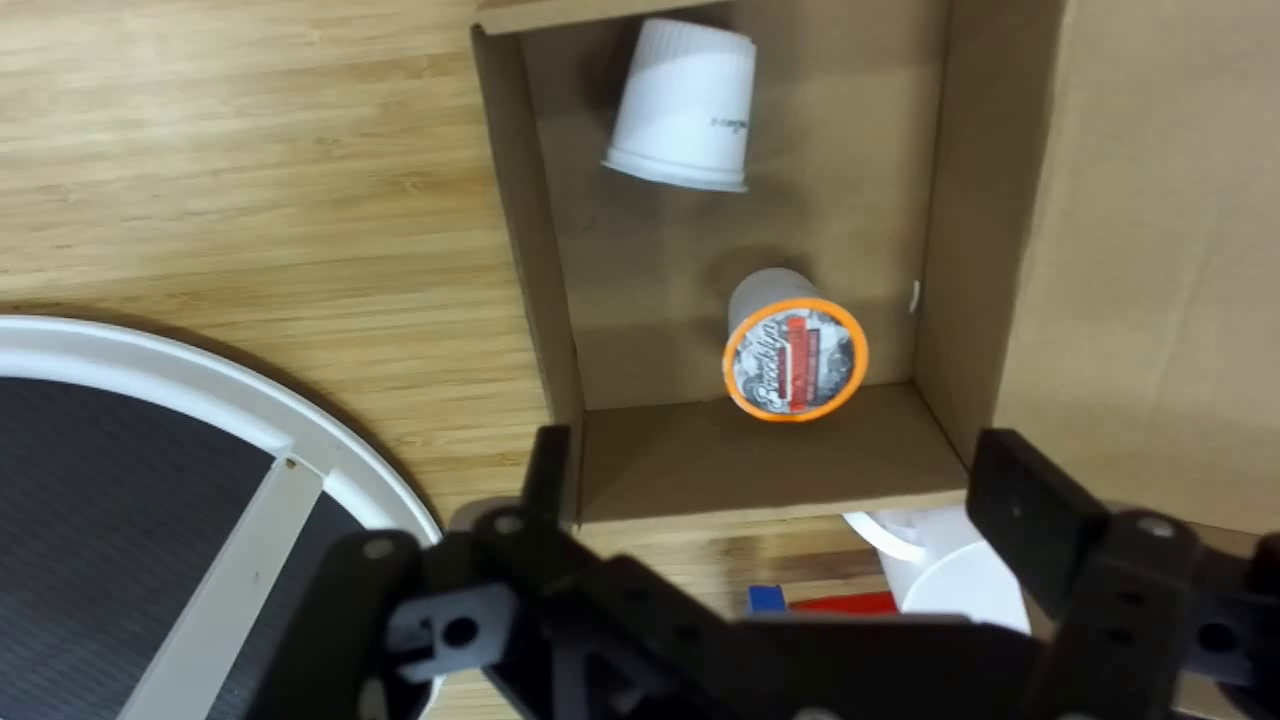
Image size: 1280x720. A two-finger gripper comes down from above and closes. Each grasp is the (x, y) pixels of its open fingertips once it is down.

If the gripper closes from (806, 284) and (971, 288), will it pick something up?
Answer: No

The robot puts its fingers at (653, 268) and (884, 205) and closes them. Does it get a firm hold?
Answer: No

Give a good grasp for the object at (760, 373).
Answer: [[692, 356], [870, 289]]

